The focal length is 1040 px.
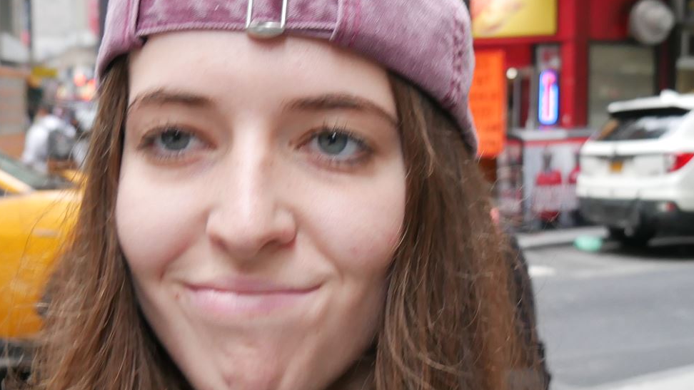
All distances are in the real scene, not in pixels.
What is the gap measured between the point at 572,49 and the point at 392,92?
15.9 meters

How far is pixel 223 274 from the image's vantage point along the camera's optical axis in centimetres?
123

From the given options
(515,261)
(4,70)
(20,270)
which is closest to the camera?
(20,270)

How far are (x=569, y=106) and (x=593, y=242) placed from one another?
401 centimetres

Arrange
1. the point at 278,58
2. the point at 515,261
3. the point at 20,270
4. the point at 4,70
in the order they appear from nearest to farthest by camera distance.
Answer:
the point at 278,58, the point at 20,270, the point at 515,261, the point at 4,70

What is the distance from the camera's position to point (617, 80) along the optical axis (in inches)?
683

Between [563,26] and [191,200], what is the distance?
52.7 ft

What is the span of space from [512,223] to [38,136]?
14769 millimetres

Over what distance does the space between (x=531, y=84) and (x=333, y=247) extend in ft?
53.1

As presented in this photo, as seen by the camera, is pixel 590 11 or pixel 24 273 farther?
pixel 590 11

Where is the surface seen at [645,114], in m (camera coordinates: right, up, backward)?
(3.60, 0.98, -12.42)

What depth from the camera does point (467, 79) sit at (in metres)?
1.37

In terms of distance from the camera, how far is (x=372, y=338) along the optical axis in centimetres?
130

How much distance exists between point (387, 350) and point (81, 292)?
0.42 m

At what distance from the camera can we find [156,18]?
4.14 feet

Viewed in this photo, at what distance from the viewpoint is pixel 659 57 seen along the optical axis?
17.8m

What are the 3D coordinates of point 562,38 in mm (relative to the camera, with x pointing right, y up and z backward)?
(3472, 2525, -16690)

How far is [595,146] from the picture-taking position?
12619mm

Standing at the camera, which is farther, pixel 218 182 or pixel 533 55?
pixel 533 55

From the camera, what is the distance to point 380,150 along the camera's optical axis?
50.0 inches

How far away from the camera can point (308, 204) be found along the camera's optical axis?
4.04 ft

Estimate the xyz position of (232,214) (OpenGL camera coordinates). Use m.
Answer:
(-0.13, -0.02, -1.21)

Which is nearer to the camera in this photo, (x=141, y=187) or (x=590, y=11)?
(x=141, y=187)
